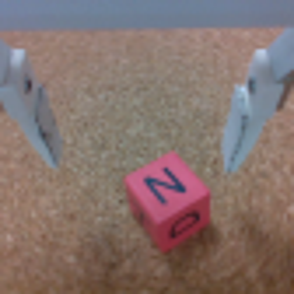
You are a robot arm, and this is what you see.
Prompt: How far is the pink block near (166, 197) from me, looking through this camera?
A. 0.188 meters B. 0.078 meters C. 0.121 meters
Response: A.

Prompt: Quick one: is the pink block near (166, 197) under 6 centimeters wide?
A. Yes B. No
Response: A.

